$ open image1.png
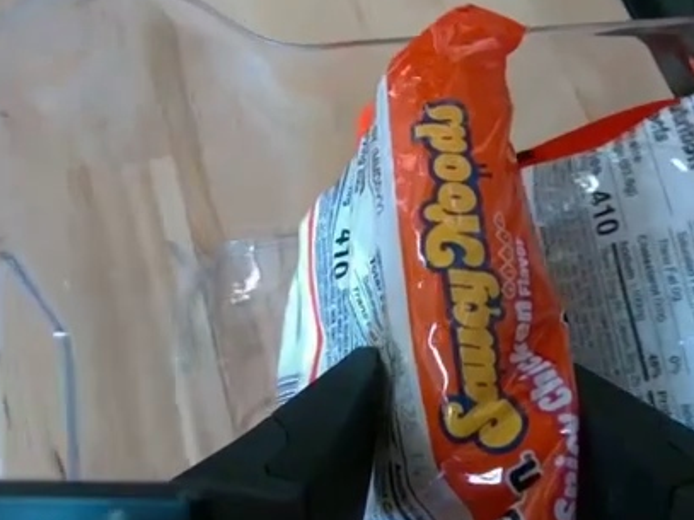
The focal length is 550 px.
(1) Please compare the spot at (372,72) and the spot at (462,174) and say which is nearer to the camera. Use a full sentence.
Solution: Of the spot at (372,72) and the spot at (462,174), nearest the camera position is the spot at (462,174).
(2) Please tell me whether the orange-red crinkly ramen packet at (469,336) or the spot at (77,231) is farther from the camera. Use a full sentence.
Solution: Of the orange-red crinkly ramen packet at (469,336) and the spot at (77,231), the more distant from the viewpoint is the spot at (77,231).
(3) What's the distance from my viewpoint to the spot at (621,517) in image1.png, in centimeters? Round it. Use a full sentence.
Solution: The distance from the camera to the spot at (621,517) in image1.png is 7 centimeters.
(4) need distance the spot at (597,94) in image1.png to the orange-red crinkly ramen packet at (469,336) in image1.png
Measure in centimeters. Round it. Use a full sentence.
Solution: From the spot at (597,94) in image1.png to the orange-red crinkly ramen packet at (469,336) in image1.png it is 22 centimeters.
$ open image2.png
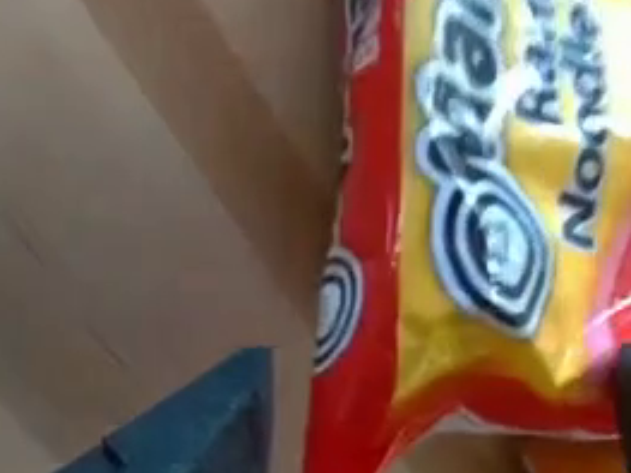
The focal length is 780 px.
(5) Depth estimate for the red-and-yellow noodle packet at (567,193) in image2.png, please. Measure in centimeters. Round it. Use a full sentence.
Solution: The red-and-yellow noodle packet at (567,193) in image2.png lies at roughly 11 centimeters from the camera.
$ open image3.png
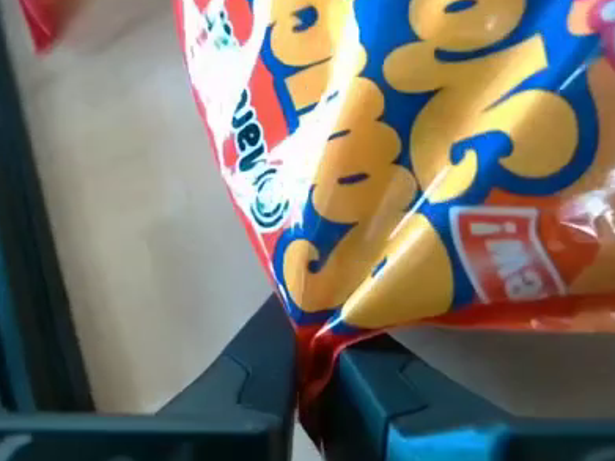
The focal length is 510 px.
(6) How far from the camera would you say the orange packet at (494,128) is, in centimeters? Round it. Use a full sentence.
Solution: Seen from the camera, the orange packet at (494,128) lies at a depth of 8 centimeters.
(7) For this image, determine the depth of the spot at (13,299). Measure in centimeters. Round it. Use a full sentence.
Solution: Relative to the camera, the spot at (13,299) sits at a depth of 14 centimeters.
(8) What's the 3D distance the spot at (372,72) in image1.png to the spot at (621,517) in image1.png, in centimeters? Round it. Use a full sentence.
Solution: In the real scene, the spot at (372,72) in image1.png and the spot at (621,517) in image1.png are separated by 21 centimeters, point to point.
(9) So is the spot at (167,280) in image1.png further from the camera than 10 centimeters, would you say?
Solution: yes
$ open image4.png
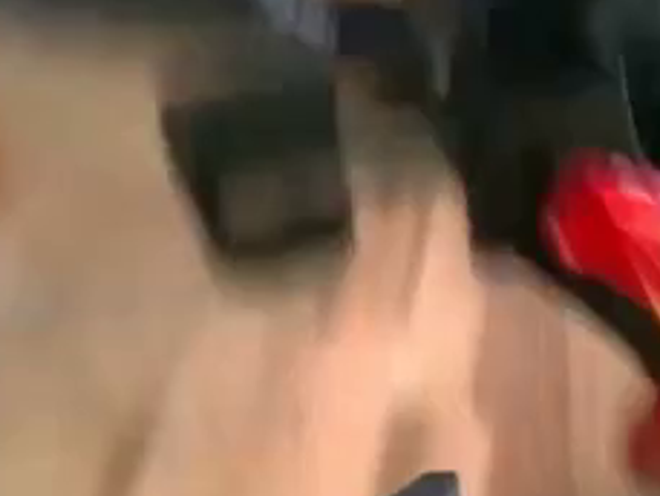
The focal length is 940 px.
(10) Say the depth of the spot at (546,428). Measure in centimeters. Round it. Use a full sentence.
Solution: The spot at (546,428) sits 38 centimeters from the camera.
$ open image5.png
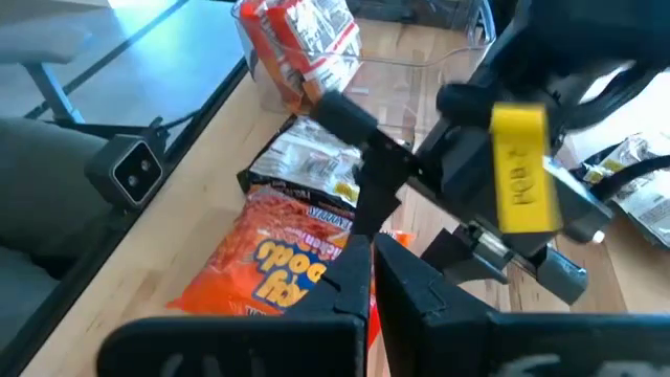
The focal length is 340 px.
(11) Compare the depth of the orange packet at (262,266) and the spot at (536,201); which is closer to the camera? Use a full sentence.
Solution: Of the orange packet at (262,266) and the spot at (536,201), the one in front from the camera's view is the spot at (536,201).
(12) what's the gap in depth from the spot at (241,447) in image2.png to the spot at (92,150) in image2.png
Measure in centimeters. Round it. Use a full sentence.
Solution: The range offset of the spot at (92,150) in image2.png beyond the spot at (241,447) in image2.png is 4 centimeters.
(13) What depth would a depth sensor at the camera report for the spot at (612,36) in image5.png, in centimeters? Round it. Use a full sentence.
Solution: From where the picture was taken, the spot at (612,36) in image5.png is about 12 centimeters away.
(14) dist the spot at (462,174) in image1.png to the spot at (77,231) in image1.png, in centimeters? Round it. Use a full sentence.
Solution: From the spot at (462,174) in image1.png to the spot at (77,231) in image1.png it is 17 centimeters.
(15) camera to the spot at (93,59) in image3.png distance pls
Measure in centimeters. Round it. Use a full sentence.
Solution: In camera coordinates, the spot at (93,59) in image3.png has a depth of 15 centimeters.
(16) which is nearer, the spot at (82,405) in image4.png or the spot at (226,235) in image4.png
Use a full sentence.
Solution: Of the spot at (82,405) in image4.png and the spot at (226,235) in image4.png, the shallower in depth is the spot at (226,235) in image4.png.
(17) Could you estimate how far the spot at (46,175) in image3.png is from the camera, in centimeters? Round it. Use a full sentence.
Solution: The image puts the spot at (46,175) in image3.png at a depth of 15 centimeters.
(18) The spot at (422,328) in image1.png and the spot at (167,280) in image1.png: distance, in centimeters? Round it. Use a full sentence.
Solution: Measured point to point, the spot at (422,328) in image1.png and the spot at (167,280) in image1.png are 14 centimeters apart.
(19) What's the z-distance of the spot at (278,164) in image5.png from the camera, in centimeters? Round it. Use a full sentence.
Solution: The estimated depth of the spot at (278,164) in image5.png from the camera is 30 centimeters.
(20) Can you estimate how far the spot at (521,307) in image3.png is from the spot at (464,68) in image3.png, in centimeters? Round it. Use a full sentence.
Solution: The vector from the spot at (464,68) in image3.png to the spot at (521,307) in image3.png has a length of 4 centimeters.
